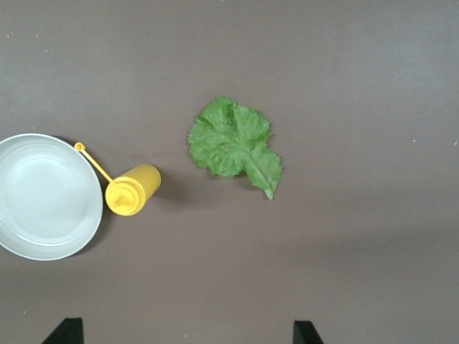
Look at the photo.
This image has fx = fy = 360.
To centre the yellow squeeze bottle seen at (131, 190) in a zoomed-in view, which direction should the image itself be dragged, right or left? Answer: right
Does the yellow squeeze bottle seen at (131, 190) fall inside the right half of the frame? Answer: no
